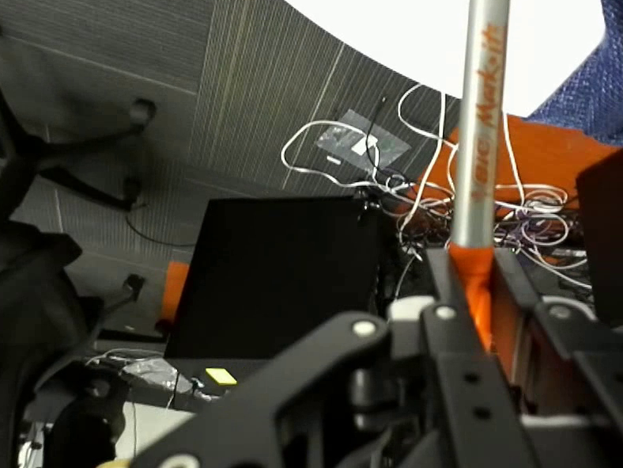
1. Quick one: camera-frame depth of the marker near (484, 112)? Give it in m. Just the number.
0.147
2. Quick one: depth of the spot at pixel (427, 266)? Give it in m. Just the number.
0.157
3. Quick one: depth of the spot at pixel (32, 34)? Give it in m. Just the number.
1.329
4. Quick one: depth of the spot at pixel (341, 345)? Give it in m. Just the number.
0.114
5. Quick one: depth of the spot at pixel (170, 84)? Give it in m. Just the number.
1.431
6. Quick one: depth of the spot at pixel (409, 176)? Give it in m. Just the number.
1.657
